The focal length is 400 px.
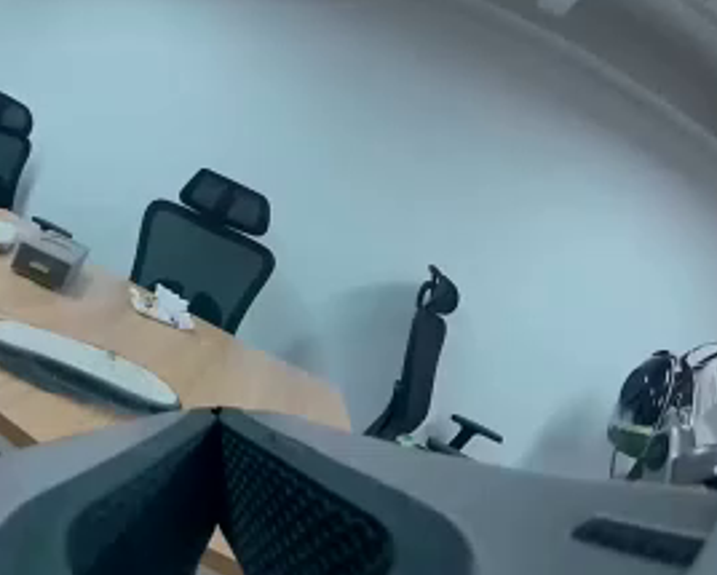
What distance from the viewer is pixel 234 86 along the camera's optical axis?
1812 mm

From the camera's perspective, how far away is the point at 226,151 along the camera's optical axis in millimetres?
1829

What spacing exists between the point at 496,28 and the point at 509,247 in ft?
3.805

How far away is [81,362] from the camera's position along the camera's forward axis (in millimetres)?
433

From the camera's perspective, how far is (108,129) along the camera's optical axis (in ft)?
5.611

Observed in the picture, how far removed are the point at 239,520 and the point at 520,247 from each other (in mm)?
2179

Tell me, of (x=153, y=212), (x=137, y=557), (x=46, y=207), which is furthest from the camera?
(x=46, y=207)

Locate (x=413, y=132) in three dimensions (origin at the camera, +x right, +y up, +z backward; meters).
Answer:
(0.298, 0.747, -1.974)

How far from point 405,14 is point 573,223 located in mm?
1379

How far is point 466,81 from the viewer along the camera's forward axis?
200.1 cm

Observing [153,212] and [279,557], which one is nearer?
[279,557]

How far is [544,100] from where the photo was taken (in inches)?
81.76

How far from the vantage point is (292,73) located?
73.07 inches

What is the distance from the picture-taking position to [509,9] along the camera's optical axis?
1.895 m

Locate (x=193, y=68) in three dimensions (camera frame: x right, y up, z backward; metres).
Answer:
(-0.792, 1.141, -1.769)

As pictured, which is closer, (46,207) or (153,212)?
(153,212)

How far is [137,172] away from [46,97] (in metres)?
0.775

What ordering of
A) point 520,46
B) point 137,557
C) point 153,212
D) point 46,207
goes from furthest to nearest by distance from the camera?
1. point 520,46
2. point 46,207
3. point 153,212
4. point 137,557

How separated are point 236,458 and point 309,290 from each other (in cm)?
185.6

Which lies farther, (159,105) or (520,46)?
(520,46)

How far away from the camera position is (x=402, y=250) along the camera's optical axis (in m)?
2.010

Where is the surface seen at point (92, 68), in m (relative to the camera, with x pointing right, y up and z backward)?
(-1.393, 1.208, -1.662)

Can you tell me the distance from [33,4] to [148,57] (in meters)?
0.994
